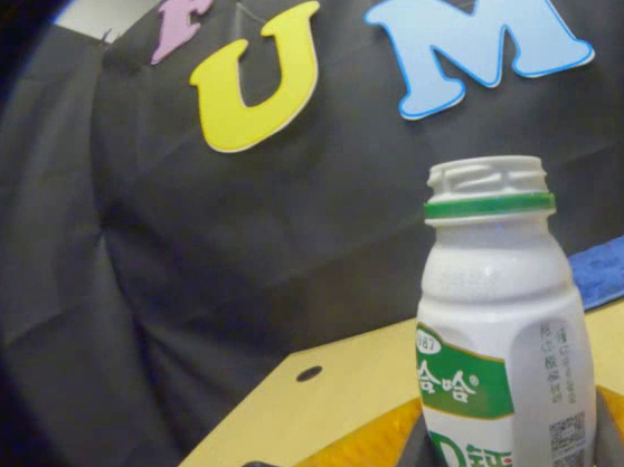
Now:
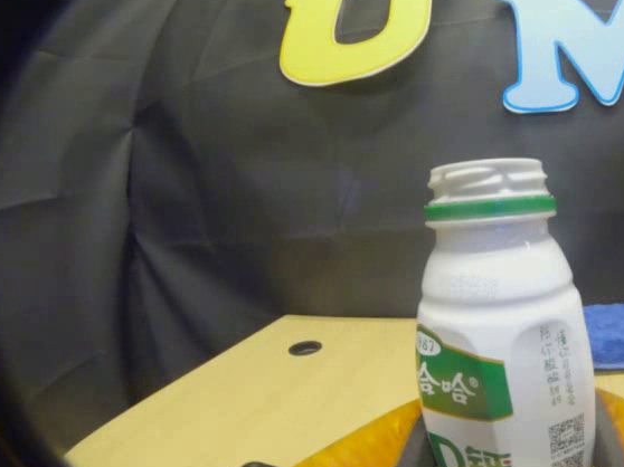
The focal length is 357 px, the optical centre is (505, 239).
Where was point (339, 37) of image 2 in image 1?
[246, 101]
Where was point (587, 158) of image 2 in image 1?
[490, 138]
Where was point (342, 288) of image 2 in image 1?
[327, 314]
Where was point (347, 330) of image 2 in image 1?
[341, 348]
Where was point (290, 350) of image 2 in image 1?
[297, 379]
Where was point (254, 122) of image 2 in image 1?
[206, 194]
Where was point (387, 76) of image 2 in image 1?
[298, 123]
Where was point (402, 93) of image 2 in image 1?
[315, 133]
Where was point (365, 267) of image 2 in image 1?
[337, 290]
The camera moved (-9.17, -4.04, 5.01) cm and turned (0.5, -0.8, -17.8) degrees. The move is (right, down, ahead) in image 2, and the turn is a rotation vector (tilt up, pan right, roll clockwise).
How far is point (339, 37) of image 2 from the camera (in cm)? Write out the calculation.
In image 1: (246, 101)
Lens distortion: too large to triangulate
Depth by eye ~ 51.0 cm
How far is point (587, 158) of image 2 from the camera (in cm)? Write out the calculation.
In image 1: (490, 138)
Lens distortion: too large to triangulate
Depth by eye ~ 55.3 cm
